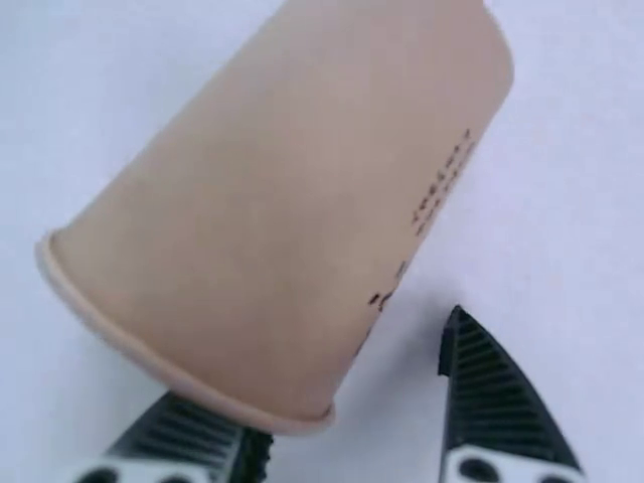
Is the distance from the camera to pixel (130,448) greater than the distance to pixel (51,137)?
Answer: No.
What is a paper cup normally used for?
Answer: A paper cup is normally used for holding a drink.
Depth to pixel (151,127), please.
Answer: 15.9 cm.
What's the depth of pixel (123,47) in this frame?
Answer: 16.1 cm.
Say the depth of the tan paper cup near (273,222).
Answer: 9.0 cm.
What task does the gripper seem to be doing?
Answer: The gripper seems to be picking up or putting down a paper cup.
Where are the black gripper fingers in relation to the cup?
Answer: The black gripper fingers are next to the cup, near its rim end.
